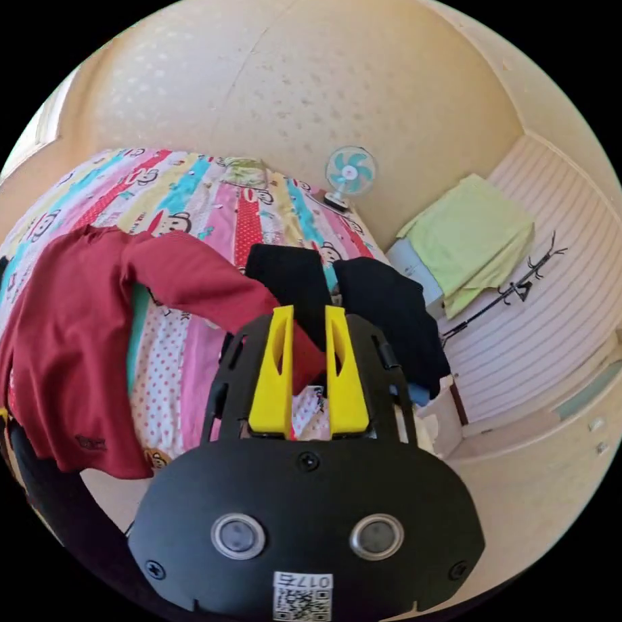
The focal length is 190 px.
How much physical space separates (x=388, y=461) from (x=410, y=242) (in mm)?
2589

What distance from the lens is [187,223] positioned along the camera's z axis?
65.4 cm

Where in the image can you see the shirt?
[57,349]

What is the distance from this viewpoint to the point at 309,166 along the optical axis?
1.465 m

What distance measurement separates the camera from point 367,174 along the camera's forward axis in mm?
1297

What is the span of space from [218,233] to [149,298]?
1.296 feet

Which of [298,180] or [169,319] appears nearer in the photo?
[169,319]

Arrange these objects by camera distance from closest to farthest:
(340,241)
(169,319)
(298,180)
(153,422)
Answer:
(153,422)
(169,319)
(340,241)
(298,180)

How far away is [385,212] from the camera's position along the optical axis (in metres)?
1.887

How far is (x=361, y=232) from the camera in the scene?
4.641ft

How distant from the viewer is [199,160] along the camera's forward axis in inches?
40.69

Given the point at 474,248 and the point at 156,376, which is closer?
the point at 156,376

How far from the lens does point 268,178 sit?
4.227 ft

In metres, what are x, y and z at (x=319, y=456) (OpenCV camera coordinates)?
(0.003, 0.041, 0.045)

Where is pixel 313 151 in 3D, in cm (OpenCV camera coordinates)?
(2.7, -140.2, 133.4)

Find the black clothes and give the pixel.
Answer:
(389,308)

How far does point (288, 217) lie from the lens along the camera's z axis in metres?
1.034

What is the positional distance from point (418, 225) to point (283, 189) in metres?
1.667

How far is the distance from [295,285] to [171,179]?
1.095 meters
